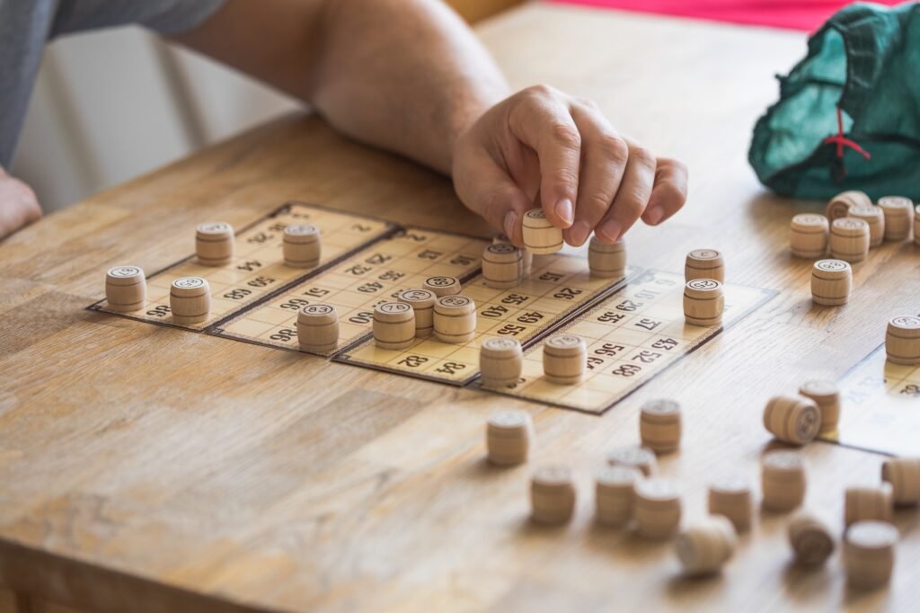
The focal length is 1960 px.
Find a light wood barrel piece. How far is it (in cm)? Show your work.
Location: (870, 554)
Opposite edges: (864, 589), (875, 522)
Span in the image = sqrt((875 - 864)**2 + (589 - 522)**2) = 68 px
True span ~ 2.4 cm
Distance from the camera = focal length * true span / span in the image = 1960 * 2.4 / 68 = 69.2 cm
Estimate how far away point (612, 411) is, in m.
0.80
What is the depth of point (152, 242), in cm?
99.5
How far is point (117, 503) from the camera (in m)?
0.75
